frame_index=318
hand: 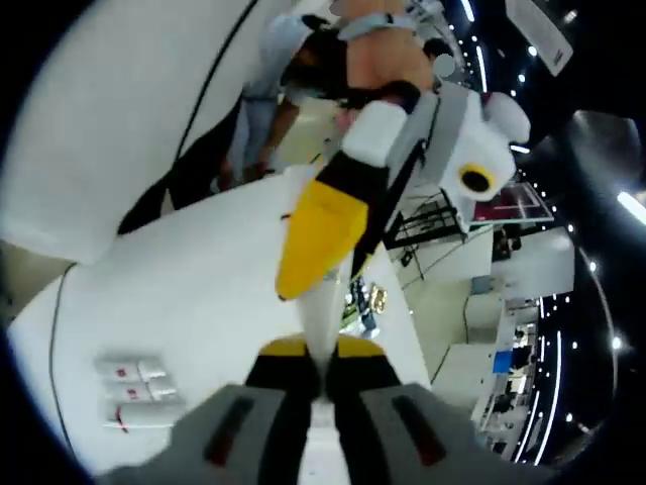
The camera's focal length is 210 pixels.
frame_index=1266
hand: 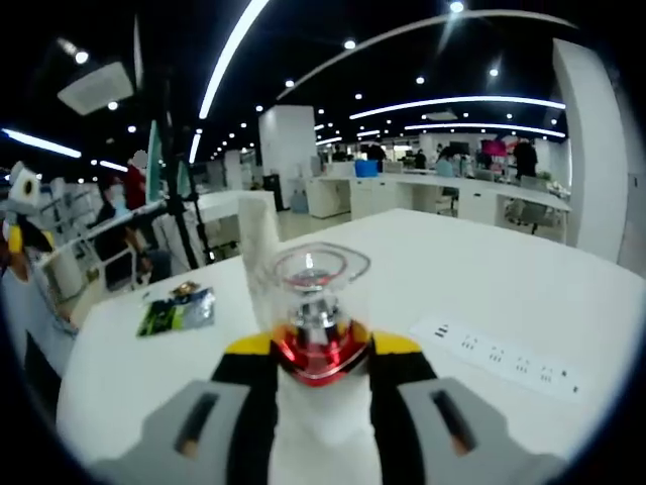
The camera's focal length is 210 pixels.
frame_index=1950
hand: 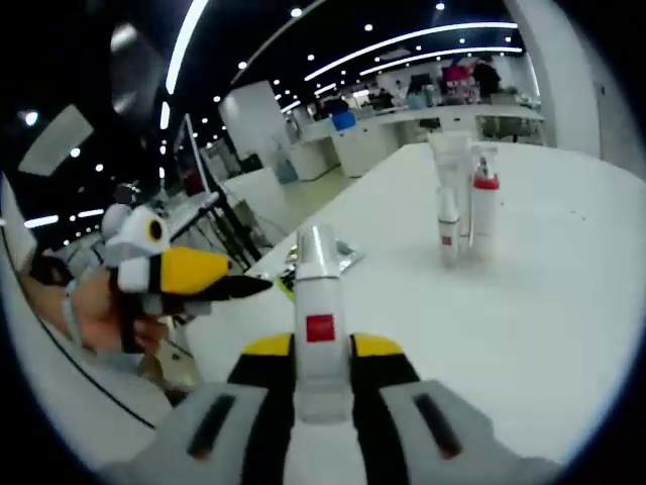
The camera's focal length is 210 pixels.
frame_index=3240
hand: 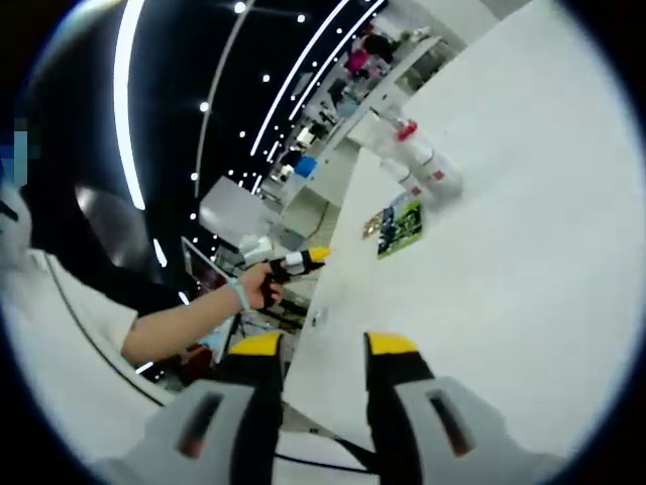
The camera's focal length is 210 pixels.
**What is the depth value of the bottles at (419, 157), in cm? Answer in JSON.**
{"value_cm": 26.9}

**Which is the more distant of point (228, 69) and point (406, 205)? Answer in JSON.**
{"value": "point (228, 69)"}

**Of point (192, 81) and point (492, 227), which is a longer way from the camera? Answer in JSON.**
{"value": "point (192, 81)"}

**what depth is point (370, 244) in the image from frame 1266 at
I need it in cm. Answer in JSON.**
{"value_cm": 53.0}

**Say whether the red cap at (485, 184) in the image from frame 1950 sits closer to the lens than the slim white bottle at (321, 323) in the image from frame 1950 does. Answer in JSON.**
{"value": false}

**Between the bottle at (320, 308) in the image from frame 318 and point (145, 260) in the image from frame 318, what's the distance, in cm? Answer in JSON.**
{"value_cm": 26.3}

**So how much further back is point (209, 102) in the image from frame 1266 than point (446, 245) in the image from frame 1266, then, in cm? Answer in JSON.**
{"value_cm": 246.9}

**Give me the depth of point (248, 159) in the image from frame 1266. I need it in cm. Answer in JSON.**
{"value_cm": 512.0}

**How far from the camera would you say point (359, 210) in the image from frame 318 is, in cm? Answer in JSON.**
{"value_cm": 8.5}

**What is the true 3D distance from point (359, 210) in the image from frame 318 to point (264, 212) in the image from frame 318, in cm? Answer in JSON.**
{"value_cm": 27.6}

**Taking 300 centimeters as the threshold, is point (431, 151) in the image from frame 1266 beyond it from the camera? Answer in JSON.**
{"value": true}

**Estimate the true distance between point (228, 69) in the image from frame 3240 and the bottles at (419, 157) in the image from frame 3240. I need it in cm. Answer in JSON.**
{"value_cm": 353.3}

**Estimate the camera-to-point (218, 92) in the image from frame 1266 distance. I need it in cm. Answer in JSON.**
{"value_cm": 292.5}

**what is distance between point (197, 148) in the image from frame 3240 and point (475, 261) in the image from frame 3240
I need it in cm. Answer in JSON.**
{"value_cm": 396.2}

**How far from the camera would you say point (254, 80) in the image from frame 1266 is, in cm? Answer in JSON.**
{"value_cm": 286.5}

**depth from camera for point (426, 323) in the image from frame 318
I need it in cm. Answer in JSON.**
{"value_cm": 198.3}

